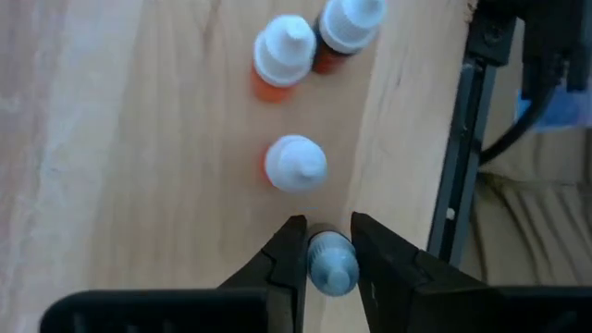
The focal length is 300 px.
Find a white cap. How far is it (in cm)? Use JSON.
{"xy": [287, 41], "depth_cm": 7.6}
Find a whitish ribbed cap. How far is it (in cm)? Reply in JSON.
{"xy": [294, 157], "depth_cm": 8.1}
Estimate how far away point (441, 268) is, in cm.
6.6
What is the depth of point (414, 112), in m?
0.128
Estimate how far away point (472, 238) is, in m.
0.458
